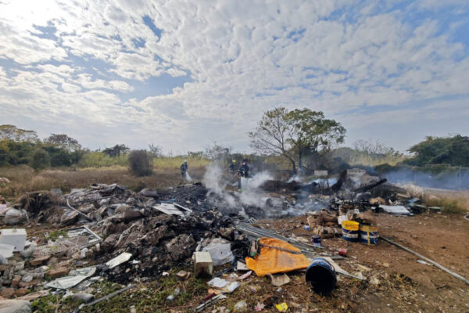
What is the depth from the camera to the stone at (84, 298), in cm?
301.2
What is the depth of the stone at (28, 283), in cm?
337.4
